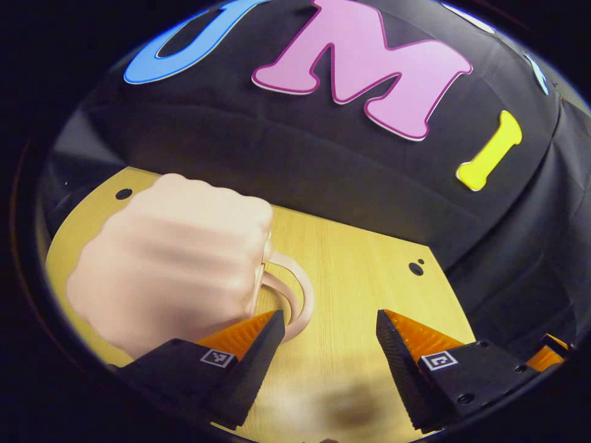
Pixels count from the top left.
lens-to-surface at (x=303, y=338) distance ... 11.2 inches.
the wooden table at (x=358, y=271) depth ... 17.8 inches.
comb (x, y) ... Not in frame.
